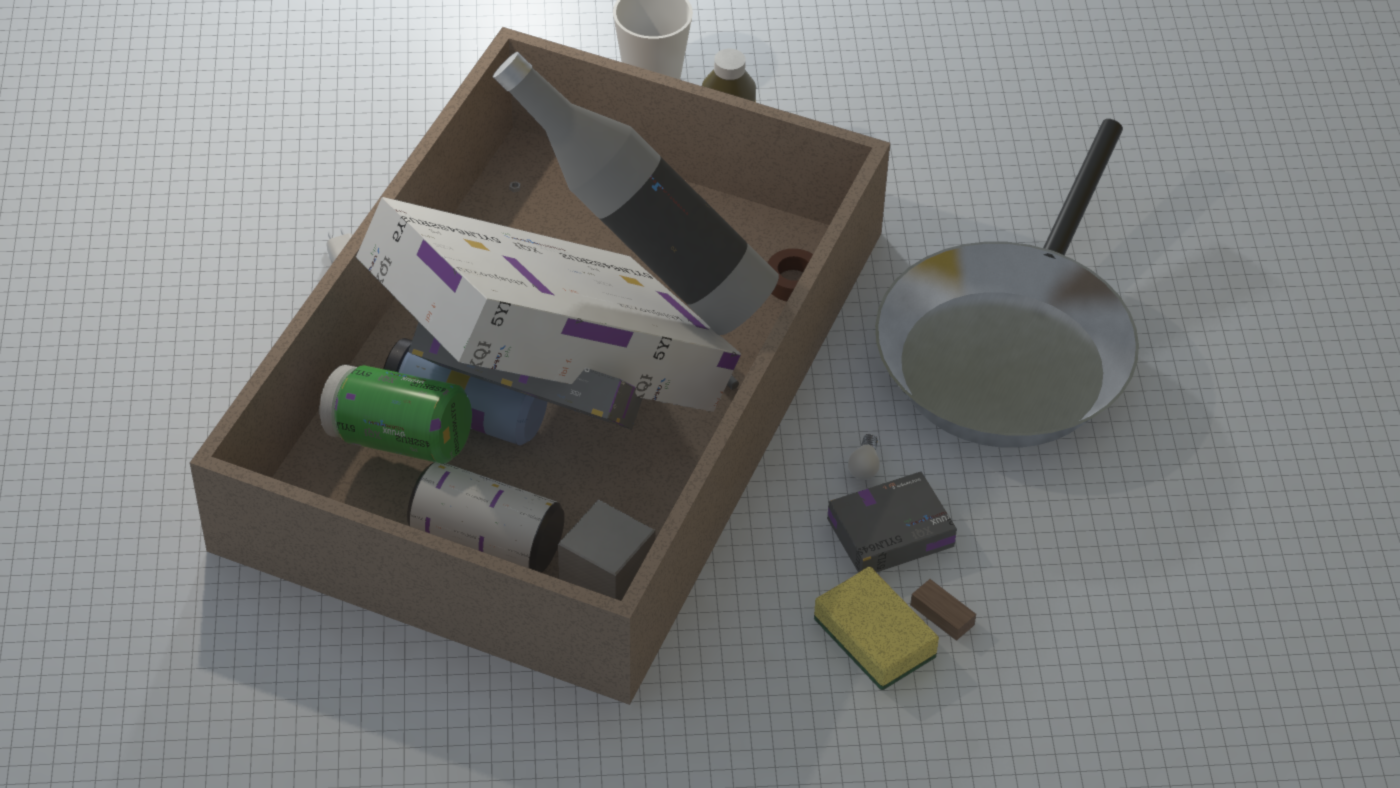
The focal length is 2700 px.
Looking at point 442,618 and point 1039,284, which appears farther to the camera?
point 1039,284

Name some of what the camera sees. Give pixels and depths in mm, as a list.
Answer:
- box (544, 305): 2243 mm
- cup (653, 33): 2735 mm

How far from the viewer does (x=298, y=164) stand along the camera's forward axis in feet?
8.713

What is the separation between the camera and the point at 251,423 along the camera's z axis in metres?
2.310

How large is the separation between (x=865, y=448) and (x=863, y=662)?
0.736ft

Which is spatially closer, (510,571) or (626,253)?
(510,571)

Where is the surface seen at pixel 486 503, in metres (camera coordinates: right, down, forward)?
(-0.181, 0.093, 2.291)

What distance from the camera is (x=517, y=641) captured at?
7.350 feet

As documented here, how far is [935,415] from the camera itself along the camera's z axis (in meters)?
2.400

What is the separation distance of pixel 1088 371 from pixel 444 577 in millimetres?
652

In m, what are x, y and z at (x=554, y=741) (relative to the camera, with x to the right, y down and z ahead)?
(-0.119, 0.285, 2.215)

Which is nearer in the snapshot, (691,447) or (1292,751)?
(1292,751)

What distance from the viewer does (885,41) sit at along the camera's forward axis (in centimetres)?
279.2

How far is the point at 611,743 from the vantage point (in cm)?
221.5

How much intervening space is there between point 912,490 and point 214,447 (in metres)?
0.602

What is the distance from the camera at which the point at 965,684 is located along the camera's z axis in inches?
88.99

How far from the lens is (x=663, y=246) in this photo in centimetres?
233.1

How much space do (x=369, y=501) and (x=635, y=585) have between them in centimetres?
31.8
